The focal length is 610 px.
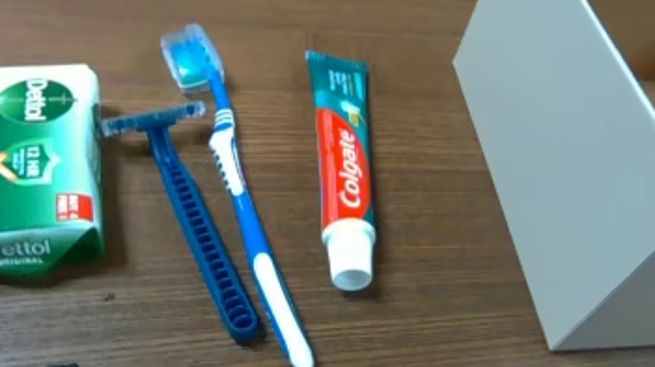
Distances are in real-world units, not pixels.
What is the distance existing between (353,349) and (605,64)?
14.3 cm

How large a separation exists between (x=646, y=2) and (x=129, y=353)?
0.318 meters

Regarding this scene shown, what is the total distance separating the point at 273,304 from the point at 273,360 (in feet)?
0.066

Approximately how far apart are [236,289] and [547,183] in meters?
0.138

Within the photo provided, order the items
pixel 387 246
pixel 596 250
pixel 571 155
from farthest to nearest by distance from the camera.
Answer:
pixel 387 246
pixel 571 155
pixel 596 250

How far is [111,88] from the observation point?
0.299 metres

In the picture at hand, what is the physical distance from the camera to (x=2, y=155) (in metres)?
0.228

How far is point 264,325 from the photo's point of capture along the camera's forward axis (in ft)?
0.762

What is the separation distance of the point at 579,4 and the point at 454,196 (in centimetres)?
10.4

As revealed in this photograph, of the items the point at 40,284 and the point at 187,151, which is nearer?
the point at 40,284

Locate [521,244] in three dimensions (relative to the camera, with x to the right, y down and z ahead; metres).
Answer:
(0.089, 0.028, 0.271)

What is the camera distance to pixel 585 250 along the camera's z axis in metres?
0.223

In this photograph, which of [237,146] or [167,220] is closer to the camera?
[167,220]

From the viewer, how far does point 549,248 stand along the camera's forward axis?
24.8 centimetres

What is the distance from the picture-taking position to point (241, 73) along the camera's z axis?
32.0 cm

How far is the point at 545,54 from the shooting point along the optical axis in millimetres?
251

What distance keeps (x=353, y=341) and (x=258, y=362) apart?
0.037 metres

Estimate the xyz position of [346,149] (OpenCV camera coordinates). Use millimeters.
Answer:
(9, -15, 270)

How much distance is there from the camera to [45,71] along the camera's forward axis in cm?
25.6

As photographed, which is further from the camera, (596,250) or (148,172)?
(148,172)

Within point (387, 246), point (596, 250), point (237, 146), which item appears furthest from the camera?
point (237, 146)

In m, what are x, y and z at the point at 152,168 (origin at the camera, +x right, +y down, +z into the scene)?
(-0.076, -0.006, 0.272)

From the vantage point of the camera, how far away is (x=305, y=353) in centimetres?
21.8
